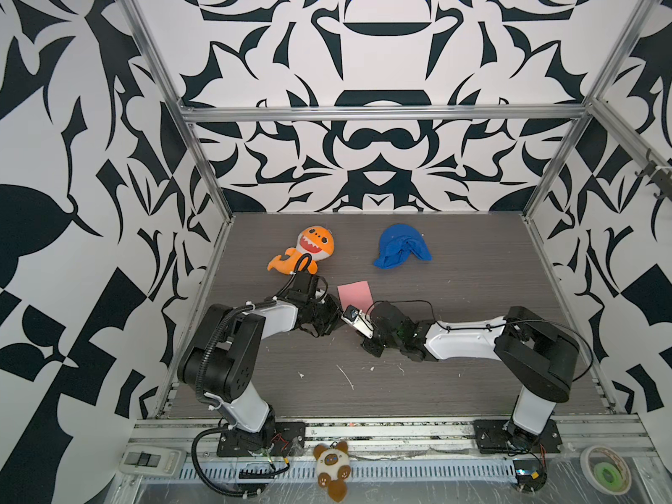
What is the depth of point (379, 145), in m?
1.07
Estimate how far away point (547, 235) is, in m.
1.19
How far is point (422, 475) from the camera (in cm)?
71.2
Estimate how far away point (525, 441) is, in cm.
65.1
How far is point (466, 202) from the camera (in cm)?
126.3
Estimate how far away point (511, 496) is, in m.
0.69
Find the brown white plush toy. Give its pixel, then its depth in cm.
(333, 468), 68.8 cm
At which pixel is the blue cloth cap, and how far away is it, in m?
(396, 243), 1.065 m
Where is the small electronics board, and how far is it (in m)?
(531, 476), 0.713 m
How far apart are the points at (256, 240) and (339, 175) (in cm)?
39.6
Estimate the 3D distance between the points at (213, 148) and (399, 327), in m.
0.85
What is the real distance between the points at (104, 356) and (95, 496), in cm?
27.9
